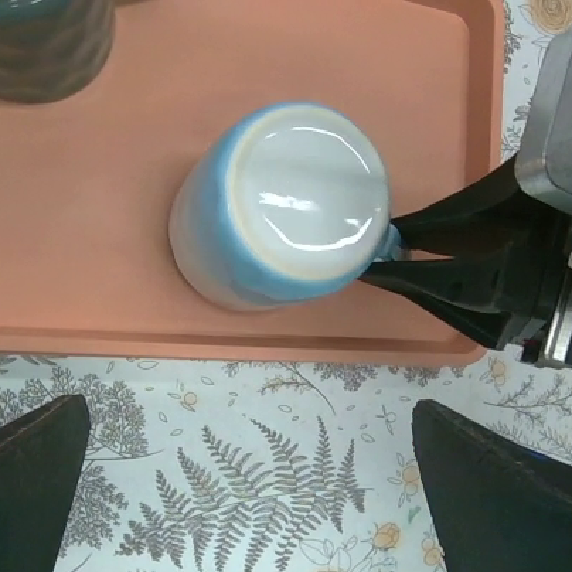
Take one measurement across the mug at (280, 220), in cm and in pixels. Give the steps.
Actual size ≈ 7.8 cm
Edge pixels: (258, 111), (298, 302)
Size in pixels = sqrt((298 - 258)^2 + (302 - 111)^2) = 195 px
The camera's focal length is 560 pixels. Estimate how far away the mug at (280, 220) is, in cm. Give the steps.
Distance = focal length * actual size / size in pixels = 560 * 7.8 / 195 = 22.4 cm
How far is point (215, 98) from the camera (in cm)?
30.6
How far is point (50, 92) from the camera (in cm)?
27.4
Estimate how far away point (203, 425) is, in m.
0.33
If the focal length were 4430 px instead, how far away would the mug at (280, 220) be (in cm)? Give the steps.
Distance = focal length * actual size / size in pixels = 4430 * 7.8 / 195 = 177.2 cm
